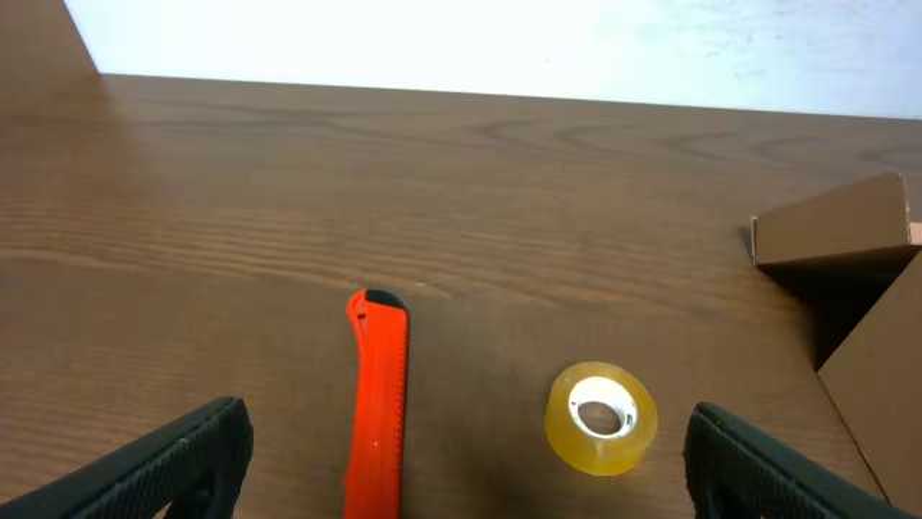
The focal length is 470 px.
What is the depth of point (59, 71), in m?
0.574
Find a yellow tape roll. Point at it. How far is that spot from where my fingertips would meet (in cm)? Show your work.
Where the fingertips would meet: at (460, 426), depth ≈ 9.5 cm
Yellow tape roll: at (602, 454), depth ≈ 22.2 cm
Ahead = object depth − fingertip depth = 22.2 − 9.5 = 12.7 cm
Right of the fingertips ≈ 6.7 cm
Down from the fingertips ≈ 5.9 cm
Total distance = √(ahead² + right² + down²) = √(12.7² + 6.7² + 5.9²) = 15.5 cm
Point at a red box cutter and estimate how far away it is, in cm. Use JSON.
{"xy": [379, 317], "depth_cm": 27.8}
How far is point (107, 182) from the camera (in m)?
0.417
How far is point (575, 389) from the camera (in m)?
0.247
